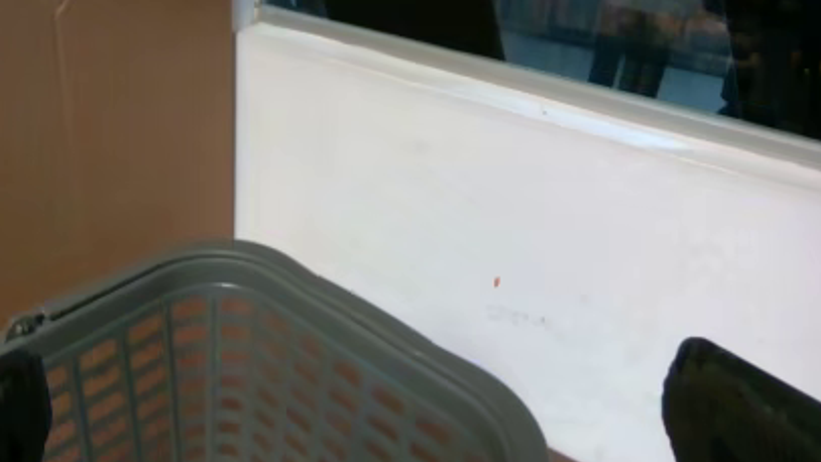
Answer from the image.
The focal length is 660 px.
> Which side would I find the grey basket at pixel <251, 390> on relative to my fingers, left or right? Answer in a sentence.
The grey basket at pixel <251, 390> lies to the gripper's left.
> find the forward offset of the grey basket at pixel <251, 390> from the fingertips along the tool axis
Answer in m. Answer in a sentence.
Moving straight along its axis, the tool tip reaches the level of the grey basket at pixel <251, 390> after 0.299 metres.
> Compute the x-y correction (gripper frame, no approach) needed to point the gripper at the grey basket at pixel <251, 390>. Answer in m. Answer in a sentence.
The in-plane displacement from the gripper axis to the grey basket at pixel <251, 390> amounts to 0.082 metres left and 0.323 metres down.
